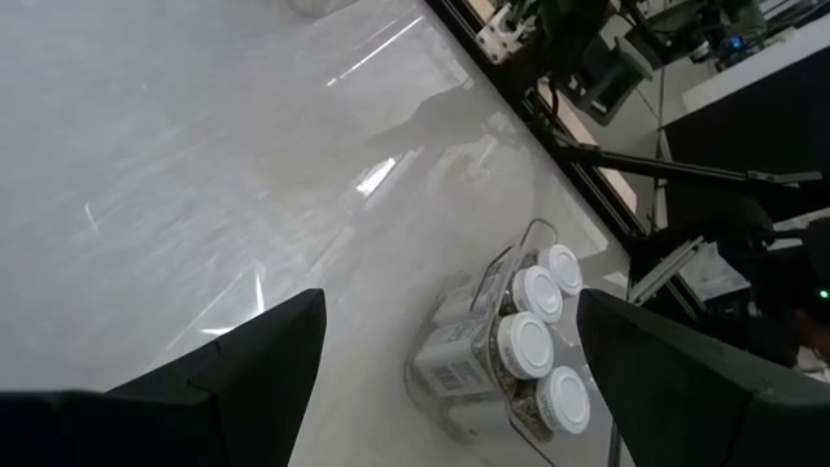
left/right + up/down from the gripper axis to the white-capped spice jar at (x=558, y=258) 10.6 cm right, 8.1 cm down
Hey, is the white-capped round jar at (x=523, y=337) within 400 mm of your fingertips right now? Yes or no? yes
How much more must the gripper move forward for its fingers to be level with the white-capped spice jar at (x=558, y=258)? about 22.6 cm
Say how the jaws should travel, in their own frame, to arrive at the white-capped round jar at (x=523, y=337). 6.0 cm right, 10.5 cm down, 14.6 cm forward
